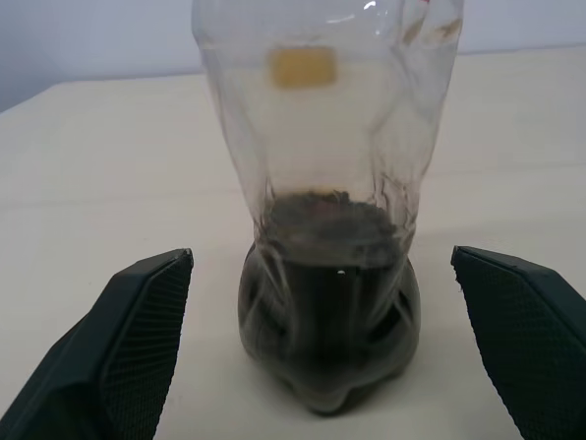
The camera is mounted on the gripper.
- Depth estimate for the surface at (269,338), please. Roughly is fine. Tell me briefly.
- Roughly 10 cm from the viewpoint.
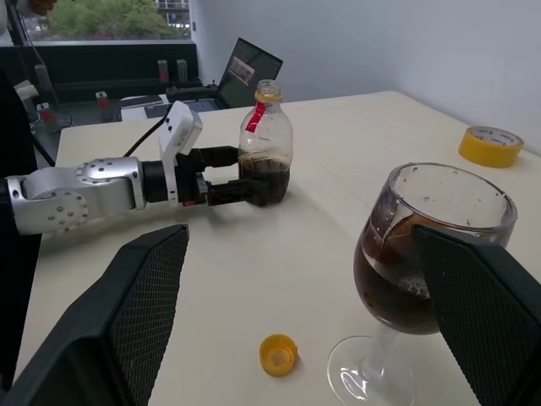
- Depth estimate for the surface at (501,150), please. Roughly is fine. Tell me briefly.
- Roughly 56 cm from the viewpoint.
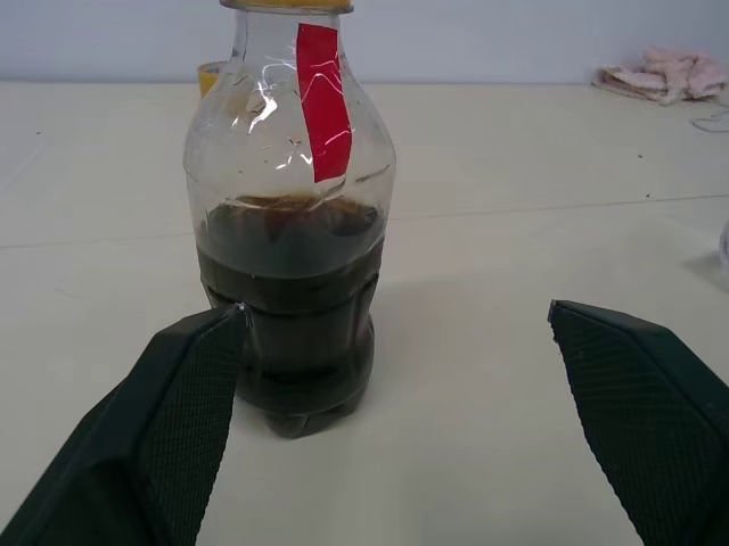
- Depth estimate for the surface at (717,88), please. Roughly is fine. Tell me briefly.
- Roughly 65 cm from the viewpoint.
